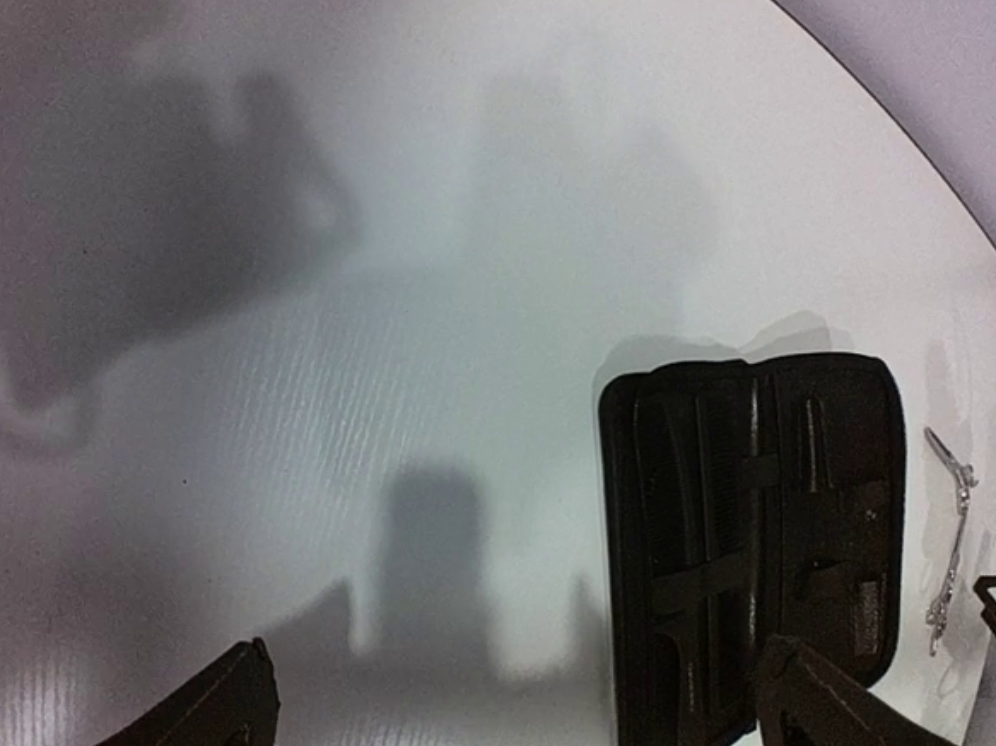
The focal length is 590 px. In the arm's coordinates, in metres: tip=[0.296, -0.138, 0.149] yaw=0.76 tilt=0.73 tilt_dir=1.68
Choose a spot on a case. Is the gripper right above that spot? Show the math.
Case: at (754, 477)
Where the gripper would land: (339, 558)
Offset right in the picture ≈ 0.215 m
Offset up in the picture ≈ 0.022 m
Picture right, in the arm's axes = (cos(yaw), sin(yaw)) = (cos(0.76), sin(0.76)) = (0.725, 0.689)
Picture up, in the arm's axes = (-sin(yaw), cos(yaw)) = (-0.689, 0.725)
Move = offset right × picture right + offset up × picture up = 0.215 × (0.725, 0.689) + 0.022 × (-0.689, 0.725) = (0.141, 0.164) m
Target = tip + move = (0.296, -0.138) + (0.141, 0.164) = (0.437, 0.026) m
Distance to move = √(0.141² + 0.164²) = 0.216 m
Lined up (within 0.02 m)? 0.216 ≥ 0.02, so no
